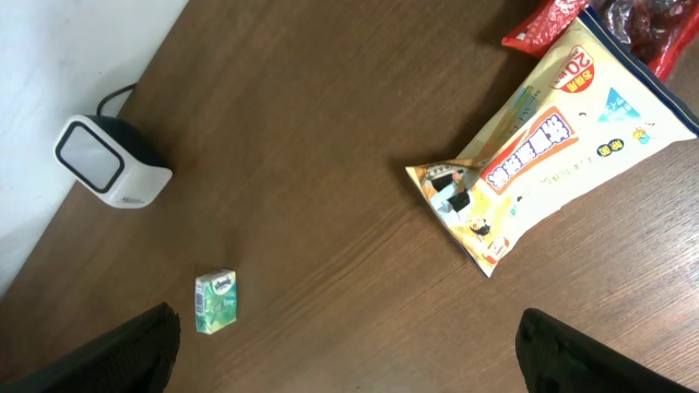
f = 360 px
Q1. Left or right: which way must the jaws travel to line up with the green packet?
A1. left

